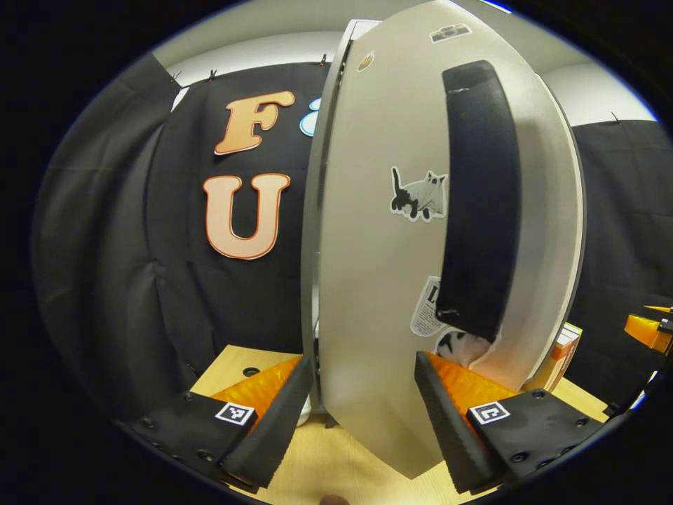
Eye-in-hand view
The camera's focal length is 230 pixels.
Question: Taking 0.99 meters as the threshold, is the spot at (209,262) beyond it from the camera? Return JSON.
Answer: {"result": false}

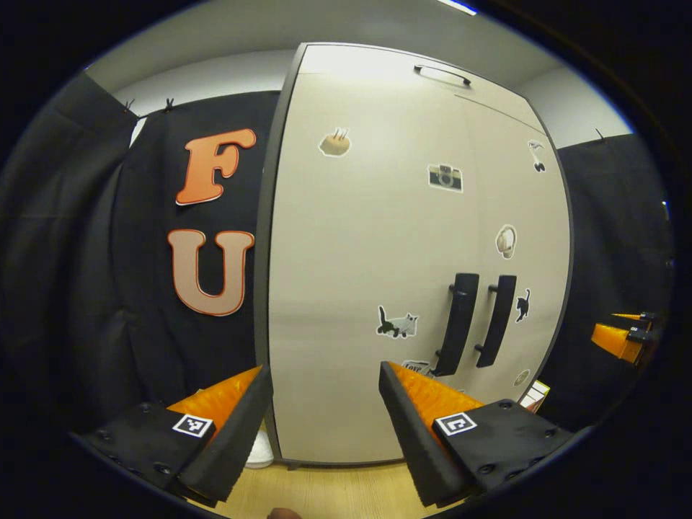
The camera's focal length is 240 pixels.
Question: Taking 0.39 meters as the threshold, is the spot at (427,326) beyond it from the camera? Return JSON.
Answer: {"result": false}

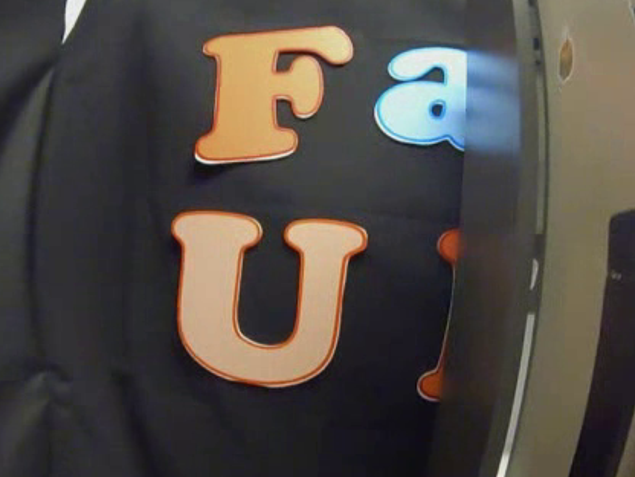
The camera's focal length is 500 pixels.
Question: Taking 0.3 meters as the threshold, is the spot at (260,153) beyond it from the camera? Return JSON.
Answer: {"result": true}

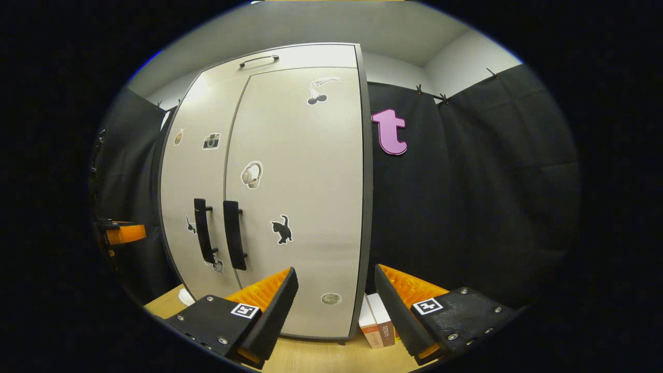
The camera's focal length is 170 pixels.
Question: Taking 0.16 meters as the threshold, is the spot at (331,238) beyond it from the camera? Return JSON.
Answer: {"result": true}

